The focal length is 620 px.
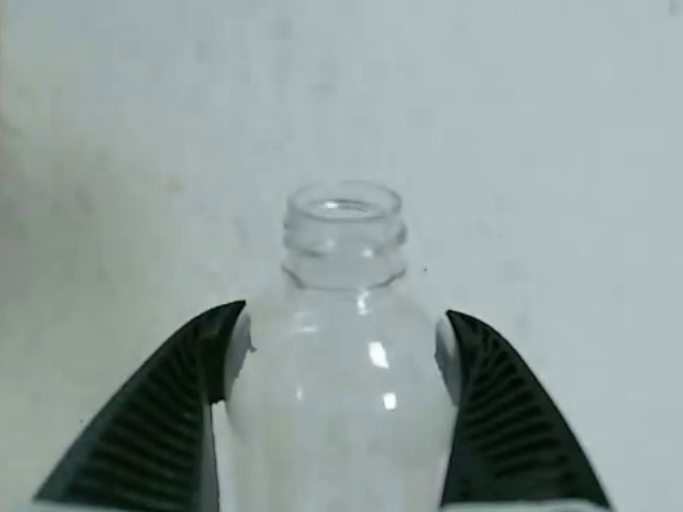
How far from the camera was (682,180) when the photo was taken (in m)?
0.294

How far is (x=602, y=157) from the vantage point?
0.292 m

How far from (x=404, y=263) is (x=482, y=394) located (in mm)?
166

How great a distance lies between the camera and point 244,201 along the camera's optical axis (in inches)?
10.77

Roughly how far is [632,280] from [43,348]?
10.10 inches

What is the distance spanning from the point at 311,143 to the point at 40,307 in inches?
5.21

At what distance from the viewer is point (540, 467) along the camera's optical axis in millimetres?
91

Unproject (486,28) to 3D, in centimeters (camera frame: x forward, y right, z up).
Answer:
(29.5, 6.9, 10.8)

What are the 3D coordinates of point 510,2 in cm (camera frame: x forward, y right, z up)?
(29.7, 8.0, 12.1)

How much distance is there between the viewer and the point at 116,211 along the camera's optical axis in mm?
266

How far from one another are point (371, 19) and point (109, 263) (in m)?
0.160

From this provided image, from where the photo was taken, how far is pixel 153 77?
0.274 metres

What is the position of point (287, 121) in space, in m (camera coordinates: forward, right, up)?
(0.280, -0.024, 0.060)

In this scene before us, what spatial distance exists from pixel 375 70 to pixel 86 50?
12.7cm

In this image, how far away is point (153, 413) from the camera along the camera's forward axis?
0.100m

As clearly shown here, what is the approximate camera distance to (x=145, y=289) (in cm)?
26.2

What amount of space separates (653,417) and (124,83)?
27.5 cm

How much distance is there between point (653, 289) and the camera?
0.928 feet
